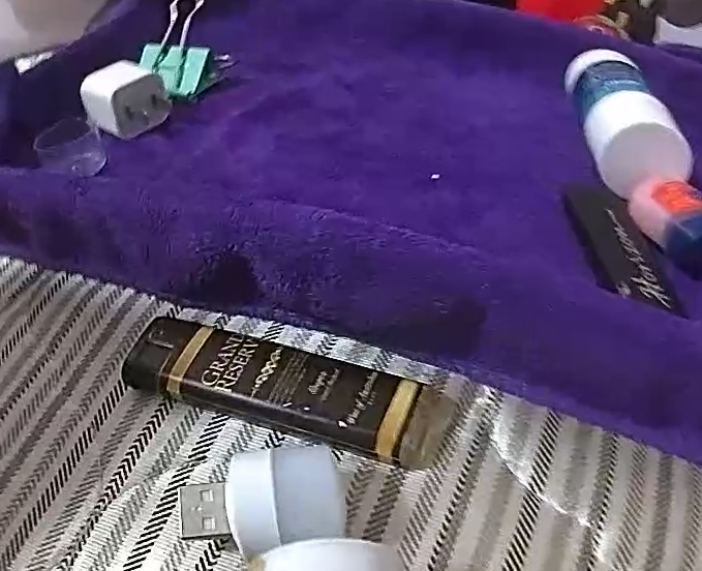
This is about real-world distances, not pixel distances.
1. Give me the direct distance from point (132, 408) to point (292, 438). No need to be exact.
approx. 2 inches
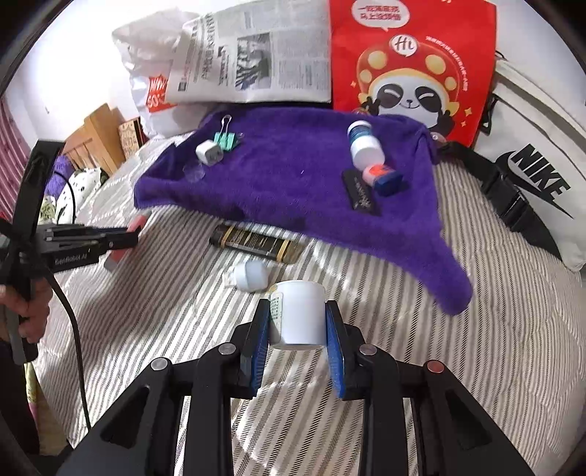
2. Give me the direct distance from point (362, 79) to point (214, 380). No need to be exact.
approx. 14 inches
